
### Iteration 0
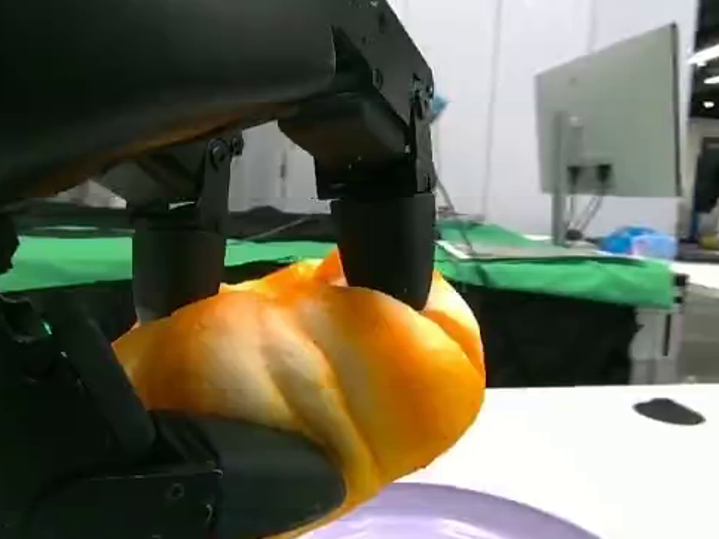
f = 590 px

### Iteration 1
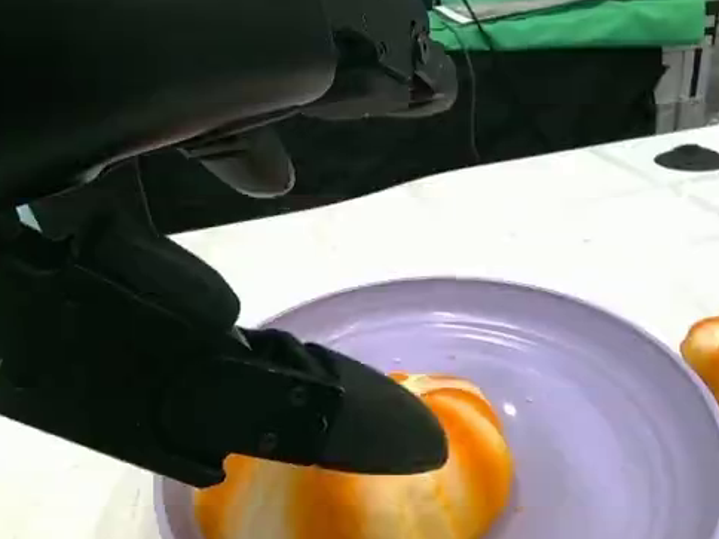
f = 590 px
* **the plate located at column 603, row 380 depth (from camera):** 24.5 cm
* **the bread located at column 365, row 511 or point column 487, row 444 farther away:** point column 487, row 444
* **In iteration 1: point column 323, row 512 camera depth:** 15.5 cm
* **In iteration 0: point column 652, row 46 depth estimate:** 123.8 cm
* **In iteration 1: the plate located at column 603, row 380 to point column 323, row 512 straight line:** 14.3 cm
